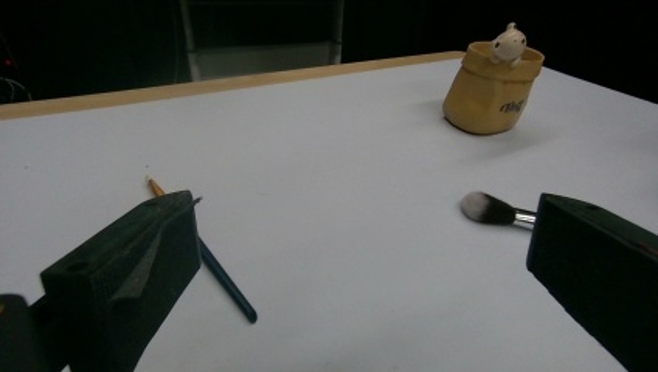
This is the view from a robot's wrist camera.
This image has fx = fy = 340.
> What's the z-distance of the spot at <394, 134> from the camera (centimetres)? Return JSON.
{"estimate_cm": 34.5}
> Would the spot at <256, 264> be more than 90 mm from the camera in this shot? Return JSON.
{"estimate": true}
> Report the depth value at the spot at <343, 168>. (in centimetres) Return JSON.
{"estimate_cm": 28.9}
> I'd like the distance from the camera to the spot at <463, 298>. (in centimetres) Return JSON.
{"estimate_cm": 19.0}
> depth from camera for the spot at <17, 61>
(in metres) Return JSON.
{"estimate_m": 1.298}
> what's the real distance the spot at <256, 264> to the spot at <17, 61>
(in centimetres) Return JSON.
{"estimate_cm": 168.5}
